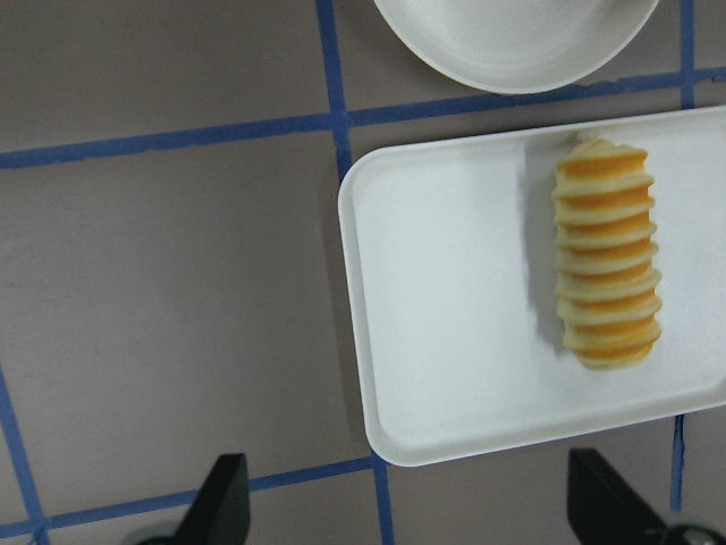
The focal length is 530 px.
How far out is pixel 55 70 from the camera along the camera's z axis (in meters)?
0.301

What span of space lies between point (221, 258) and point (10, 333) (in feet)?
0.458

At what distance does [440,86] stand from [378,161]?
6.2cm

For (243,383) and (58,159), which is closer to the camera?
(58,159)

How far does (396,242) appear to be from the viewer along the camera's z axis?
35.0 cm

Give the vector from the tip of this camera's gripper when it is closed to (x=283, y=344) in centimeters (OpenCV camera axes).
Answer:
(-6.8, -0.9, 19.8)

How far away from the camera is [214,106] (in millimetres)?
318

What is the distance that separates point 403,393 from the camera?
375mm

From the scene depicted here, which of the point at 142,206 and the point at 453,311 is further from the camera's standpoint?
the point at 453,311

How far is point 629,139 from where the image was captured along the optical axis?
357 mm

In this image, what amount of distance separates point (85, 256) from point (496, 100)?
0.277 meters

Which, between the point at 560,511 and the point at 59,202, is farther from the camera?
the point at 560,511

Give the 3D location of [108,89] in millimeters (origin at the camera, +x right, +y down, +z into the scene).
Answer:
(-150, -107, 308)

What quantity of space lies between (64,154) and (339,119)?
6.52 inches

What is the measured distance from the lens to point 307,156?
0.332m

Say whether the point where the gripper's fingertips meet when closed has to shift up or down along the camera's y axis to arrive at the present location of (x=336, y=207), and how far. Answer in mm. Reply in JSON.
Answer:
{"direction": "up", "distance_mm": 100}

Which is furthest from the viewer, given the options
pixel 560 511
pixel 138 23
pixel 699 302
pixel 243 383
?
pixel 560 511

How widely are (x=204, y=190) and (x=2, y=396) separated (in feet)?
0.617

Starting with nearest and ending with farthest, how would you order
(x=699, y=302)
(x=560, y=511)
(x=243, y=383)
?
(x=243, y=383)
(x=699, y=302)
(x=560, y=511)

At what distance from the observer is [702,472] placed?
16.98 inches

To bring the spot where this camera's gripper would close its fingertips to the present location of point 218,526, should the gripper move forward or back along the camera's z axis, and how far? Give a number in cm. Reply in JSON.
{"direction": "back", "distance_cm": 4.2}

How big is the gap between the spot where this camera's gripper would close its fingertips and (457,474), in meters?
0.264

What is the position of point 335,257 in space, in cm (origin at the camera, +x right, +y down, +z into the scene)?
(-2.0, -1.0, 34.9)

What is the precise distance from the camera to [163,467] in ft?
1.197

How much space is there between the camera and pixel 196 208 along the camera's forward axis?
0.330 m

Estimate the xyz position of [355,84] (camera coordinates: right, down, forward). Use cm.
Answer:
(-0.6, -11.6, 32.6)

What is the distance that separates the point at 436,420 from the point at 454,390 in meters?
0.027
